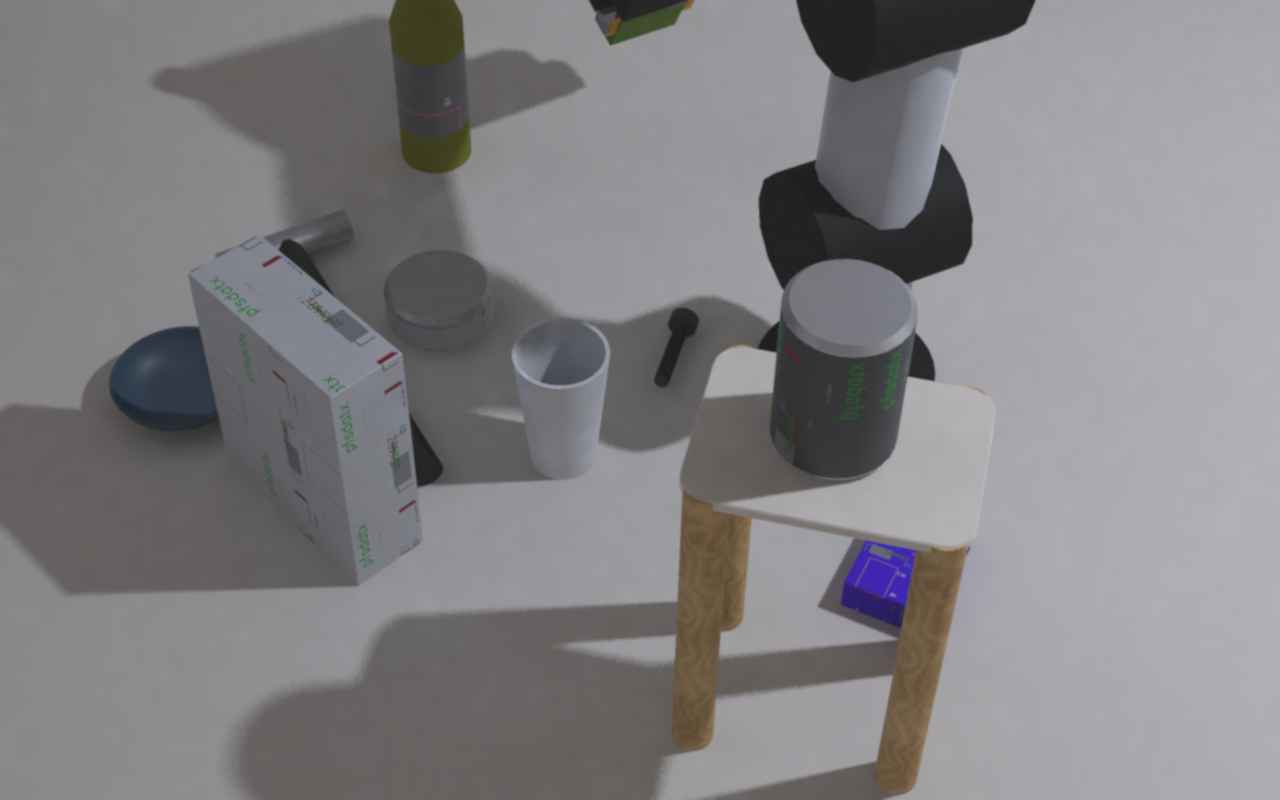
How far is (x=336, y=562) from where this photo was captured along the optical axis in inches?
55.22

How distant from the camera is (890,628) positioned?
4.511ft

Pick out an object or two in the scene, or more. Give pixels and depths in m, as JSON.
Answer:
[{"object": "box", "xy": [310, 406], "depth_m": 1.280}, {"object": "bowl", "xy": [165, 381], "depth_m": 1.517}]

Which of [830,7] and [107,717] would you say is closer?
[830,7]

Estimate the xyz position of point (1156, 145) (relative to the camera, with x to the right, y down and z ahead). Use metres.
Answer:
(0.451, -0.222, 1.725)

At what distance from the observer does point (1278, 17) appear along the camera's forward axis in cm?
185.1

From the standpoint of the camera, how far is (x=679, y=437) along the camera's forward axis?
4.892 ft

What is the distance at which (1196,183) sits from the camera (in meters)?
1.69

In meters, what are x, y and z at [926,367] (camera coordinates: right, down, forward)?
(0.217, -0.025, 1.495)

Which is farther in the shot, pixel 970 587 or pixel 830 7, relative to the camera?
pixel 970 587

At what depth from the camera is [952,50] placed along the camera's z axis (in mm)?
1225

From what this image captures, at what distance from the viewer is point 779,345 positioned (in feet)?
3.56

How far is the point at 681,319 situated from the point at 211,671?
1.495 ft

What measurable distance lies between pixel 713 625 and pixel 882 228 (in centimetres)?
30.9

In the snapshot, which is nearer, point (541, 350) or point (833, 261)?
point (833, 261)

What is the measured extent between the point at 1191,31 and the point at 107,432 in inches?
41.09

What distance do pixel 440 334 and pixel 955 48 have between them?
49.6cm

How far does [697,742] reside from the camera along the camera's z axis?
1299 mm
